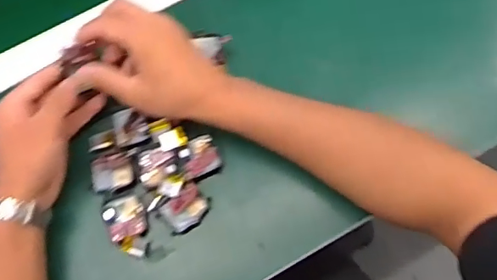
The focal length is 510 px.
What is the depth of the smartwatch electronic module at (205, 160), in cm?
49.5
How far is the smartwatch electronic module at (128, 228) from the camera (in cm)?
47.3
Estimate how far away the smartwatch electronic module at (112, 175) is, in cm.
49.3
